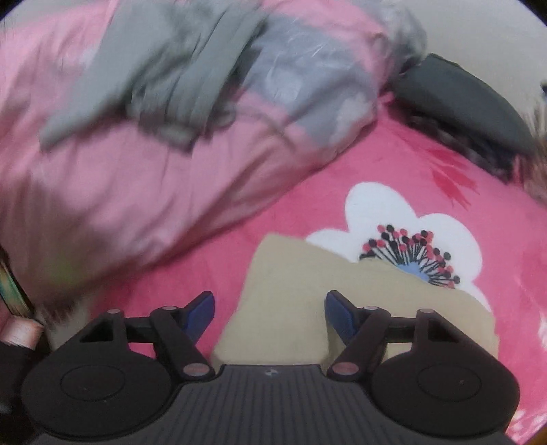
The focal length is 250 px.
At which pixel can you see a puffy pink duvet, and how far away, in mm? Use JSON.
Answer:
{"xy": [171, 178], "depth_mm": 242}

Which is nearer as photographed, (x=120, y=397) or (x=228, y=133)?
(x=120, y=397)

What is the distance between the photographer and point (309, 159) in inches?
11.57

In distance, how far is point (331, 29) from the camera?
0.829ft

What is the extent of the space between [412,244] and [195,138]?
10.62 inches

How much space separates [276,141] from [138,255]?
190 millimetres

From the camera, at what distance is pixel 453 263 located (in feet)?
0.805

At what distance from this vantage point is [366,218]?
0.942ft

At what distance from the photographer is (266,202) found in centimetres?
29.5

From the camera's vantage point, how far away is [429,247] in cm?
26.1

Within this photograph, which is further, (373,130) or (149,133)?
(373,130)

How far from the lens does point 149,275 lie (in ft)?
0.881

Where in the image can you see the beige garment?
(290, 284)

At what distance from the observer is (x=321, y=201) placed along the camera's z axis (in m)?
0.304

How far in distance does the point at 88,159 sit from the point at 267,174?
0.686 ft

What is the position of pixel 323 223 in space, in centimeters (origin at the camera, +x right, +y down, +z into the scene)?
(5.9, -1.0, 28.7)

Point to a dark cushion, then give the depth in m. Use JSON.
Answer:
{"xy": [461, 99], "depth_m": 0.302}

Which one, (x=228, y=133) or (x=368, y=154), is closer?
(x=228, y=133)

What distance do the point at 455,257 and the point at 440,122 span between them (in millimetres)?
257

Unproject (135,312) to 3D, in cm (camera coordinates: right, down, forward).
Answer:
(-15.4, 9.0, 24.7)
